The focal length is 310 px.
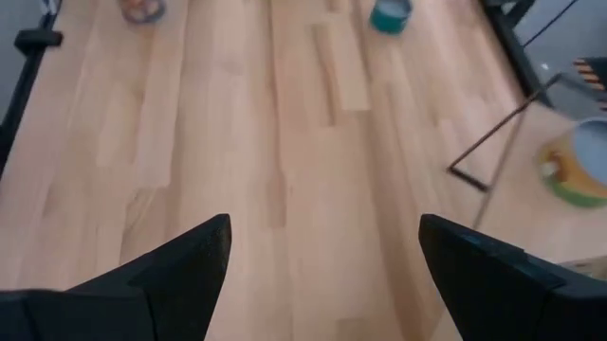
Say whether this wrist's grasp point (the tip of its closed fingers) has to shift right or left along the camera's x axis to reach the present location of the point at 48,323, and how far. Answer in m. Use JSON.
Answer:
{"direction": "left", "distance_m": 0.042}

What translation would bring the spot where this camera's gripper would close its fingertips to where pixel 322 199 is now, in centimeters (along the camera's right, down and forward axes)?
(1.5, 1.4, 27.7)

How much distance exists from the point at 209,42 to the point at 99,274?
1.169 ft

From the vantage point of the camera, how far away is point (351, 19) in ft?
1.733

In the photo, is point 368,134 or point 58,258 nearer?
point 58,258

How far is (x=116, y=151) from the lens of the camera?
0.392m

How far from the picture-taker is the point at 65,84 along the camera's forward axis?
16.90 inches

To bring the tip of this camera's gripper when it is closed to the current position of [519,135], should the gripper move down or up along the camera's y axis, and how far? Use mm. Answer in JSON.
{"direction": "up", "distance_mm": 51}

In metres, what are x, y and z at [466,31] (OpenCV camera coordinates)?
(0.287, -0.249, 0.538)

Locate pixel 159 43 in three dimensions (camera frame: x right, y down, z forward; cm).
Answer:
(-22.0, -20.1, 47.4)

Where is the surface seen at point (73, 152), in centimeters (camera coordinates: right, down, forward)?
(-28.9, -2.6, 38.7)

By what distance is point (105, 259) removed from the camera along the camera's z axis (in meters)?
0.337

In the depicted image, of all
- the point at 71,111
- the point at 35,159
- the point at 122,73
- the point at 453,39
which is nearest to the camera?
the point at 35,159

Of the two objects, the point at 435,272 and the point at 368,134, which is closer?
the point at 435,272

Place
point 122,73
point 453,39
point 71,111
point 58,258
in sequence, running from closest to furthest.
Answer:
point 58,258
point 71,111
point 122,73
point 453,39

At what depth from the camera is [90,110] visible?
0.414m

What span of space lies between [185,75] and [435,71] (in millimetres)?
388

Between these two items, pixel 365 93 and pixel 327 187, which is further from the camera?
pixel 365 93

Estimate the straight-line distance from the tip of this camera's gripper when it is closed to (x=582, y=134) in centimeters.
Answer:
24.4

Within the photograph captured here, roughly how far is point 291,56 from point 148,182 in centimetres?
27.9

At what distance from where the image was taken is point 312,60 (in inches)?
19.00

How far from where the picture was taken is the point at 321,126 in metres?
0.431

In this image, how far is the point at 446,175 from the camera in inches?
16.28

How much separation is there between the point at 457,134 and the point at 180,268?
1.498ft

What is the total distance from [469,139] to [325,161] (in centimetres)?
21.5

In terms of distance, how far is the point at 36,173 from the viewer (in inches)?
14.63

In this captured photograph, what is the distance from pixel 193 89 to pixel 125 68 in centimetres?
10.7
